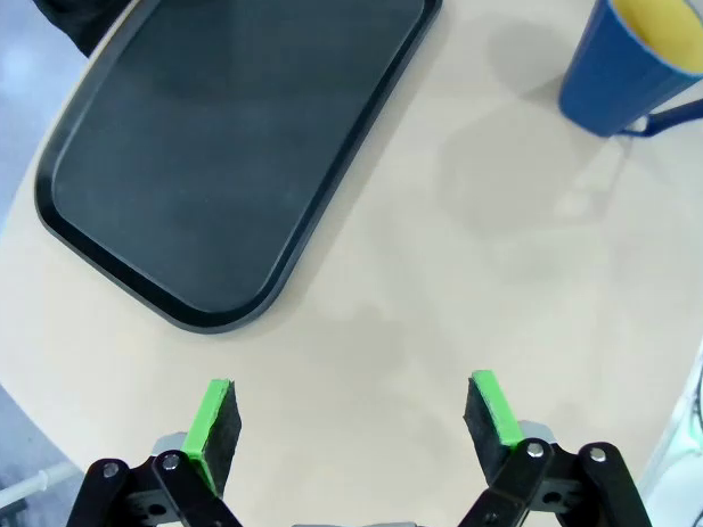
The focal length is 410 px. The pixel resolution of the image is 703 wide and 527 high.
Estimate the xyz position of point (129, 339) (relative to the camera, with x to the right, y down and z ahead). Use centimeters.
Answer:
(-16.6, 5.6, 27.4)

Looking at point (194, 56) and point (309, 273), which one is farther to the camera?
point (194, 56)

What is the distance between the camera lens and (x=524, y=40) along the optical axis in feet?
0.887

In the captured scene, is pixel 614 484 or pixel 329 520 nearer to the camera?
pixel 614 484

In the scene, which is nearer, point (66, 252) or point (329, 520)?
point (329, 520)

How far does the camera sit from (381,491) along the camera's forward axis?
0.246 m

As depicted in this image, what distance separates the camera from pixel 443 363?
0.252m

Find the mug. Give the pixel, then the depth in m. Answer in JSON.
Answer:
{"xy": [634, 60], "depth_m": 0.162}

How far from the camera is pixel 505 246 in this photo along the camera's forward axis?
256mm

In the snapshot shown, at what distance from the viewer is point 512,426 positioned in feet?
0.334

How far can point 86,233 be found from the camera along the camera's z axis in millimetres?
285

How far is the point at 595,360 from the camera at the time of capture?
24.1cm

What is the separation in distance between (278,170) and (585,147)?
0.720 feet

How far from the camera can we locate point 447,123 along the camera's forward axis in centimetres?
26.9

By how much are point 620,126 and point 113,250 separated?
1.250 ft

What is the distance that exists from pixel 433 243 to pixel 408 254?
0.058 feet

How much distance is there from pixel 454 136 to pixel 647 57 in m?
0.142

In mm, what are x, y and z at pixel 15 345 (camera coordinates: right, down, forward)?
(-312, 74, 286)
